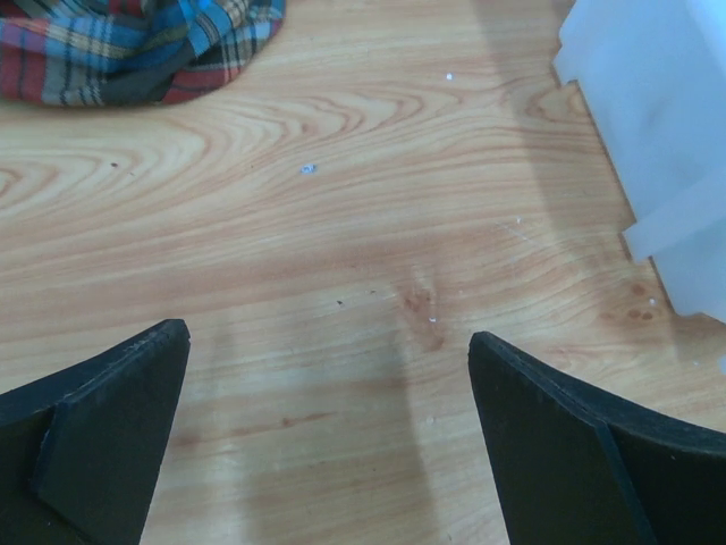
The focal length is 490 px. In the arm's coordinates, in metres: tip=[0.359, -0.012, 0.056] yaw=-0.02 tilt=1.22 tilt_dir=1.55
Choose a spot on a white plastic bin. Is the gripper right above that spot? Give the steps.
White plastic bin: pixel (667, 59)
Going straight down, the gripper lands at: (330, 364)
Offset right in the picture ≈ 0.116 m
Offset up in the picture ≈ 0.096 m
Picture right, in the arm's axes = (cos(yaw), sin(yaw)) = (cos(-0.02), sin(-0.02)) = (1.000, -0.020)
Picture up, in the arm's axes = (-sin(yaw), cos(yaw)) = (0.020, 1.000)
Move = offset right × picture right + offset up × picture up = 0.116 × (1.000, -0.020) + 0.096 × (0.020, 1.000) = (0.118, 0.094) m
Goal = tip + move = (0.359, -0.012) + (0.118, 0.094) = (0.477, 0.082) m
Length of the move = √(0.118² + 0.094²) = 0.151 m
Lined up (within 0.02 m)? 0.151 ≥ 0.02, so no
